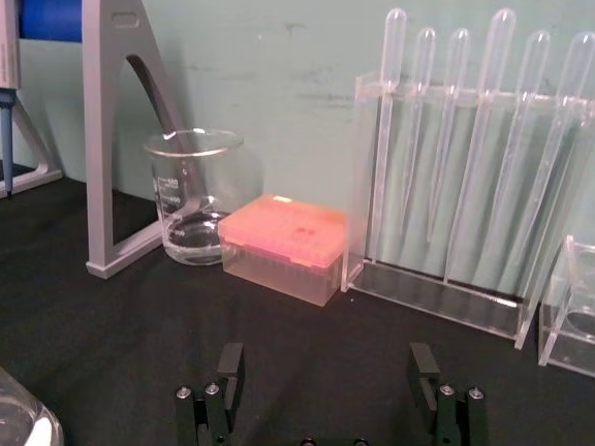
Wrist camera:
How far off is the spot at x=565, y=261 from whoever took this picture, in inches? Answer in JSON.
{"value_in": 12.3}
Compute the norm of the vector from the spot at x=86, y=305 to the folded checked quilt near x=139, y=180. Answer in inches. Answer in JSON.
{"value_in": null}
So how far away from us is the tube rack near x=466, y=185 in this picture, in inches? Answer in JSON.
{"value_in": 13.4}
